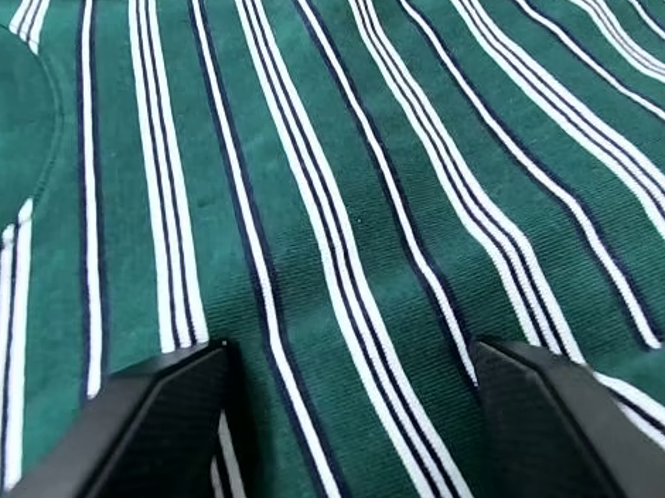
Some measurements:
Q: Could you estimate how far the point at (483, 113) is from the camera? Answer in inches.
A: 5.8 inches
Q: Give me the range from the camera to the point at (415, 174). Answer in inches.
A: 5.1 inches
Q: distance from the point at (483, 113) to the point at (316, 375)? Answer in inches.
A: 4.2 inches
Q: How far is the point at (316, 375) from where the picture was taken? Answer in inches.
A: 3.6 inches
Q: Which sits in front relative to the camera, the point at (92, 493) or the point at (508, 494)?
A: The point at (92, 493)
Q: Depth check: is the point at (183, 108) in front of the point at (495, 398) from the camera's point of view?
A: No
